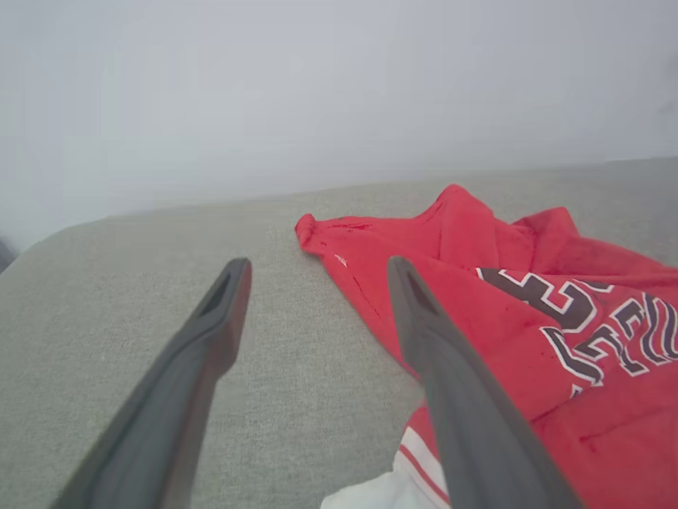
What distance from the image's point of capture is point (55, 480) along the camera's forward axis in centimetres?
19.7

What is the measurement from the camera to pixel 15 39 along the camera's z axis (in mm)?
465

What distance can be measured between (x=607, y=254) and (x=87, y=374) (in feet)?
1.38

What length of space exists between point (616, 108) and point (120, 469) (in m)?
0.89

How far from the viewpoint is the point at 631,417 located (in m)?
0.20

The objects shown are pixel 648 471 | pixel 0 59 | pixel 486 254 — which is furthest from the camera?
pixel 0 59

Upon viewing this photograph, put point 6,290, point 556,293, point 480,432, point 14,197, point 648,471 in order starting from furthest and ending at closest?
point 14,197 > point 6,290 > point 556,293 > point 648,471 > point 480,432

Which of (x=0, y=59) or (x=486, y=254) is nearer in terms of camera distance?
(x=486, y=254)

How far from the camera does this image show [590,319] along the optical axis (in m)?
0.23

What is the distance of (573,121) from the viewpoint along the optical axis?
65.9cm

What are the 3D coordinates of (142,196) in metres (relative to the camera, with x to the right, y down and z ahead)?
(-0.373, -0.109, 0.639)

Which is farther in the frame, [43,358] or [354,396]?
[43,358]

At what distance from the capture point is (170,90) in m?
0.54

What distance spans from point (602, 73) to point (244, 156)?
67.2cm

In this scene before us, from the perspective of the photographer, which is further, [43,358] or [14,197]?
[14,197]

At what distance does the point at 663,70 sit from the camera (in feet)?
2.04

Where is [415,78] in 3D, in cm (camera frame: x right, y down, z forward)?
(13.0, -29.9, 57.8)

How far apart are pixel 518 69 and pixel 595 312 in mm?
524

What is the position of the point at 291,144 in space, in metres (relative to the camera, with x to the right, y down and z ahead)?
(-0.086, -0.199, 0.617)

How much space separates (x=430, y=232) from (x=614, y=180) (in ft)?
0.97

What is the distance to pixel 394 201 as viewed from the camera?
1.401 ft

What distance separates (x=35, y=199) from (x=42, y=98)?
0.657 feet

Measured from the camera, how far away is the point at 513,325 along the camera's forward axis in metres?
0.25
